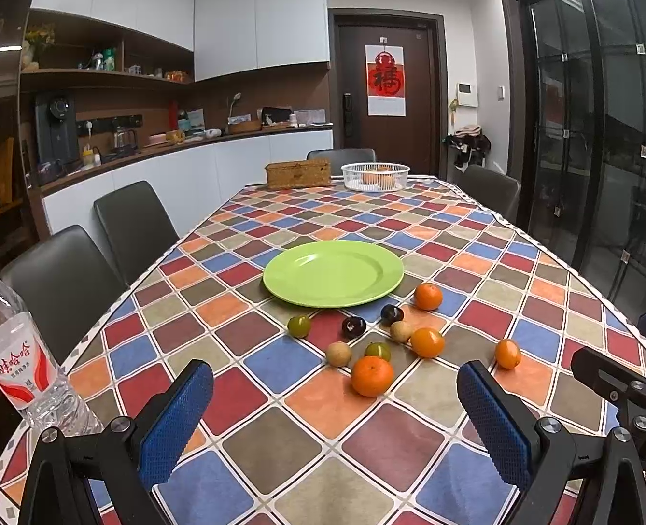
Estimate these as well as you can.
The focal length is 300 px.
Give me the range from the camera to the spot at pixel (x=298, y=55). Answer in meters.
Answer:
1.74
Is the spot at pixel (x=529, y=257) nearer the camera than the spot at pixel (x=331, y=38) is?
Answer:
yep
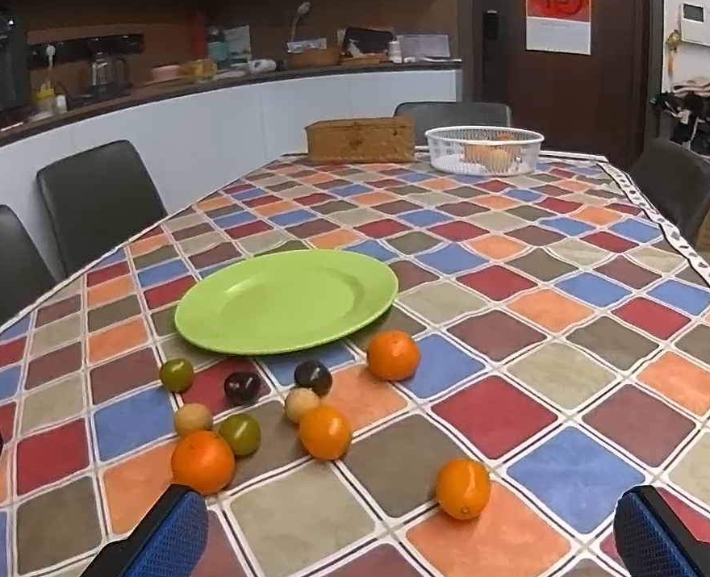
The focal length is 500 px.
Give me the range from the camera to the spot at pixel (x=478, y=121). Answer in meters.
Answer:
1.42
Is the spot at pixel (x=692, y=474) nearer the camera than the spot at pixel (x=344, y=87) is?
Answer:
yep
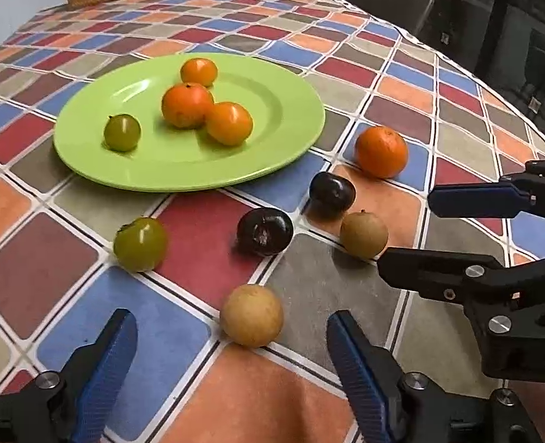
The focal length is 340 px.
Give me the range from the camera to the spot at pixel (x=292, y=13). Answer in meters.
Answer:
0.58
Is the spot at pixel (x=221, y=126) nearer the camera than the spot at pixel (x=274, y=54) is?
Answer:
yep
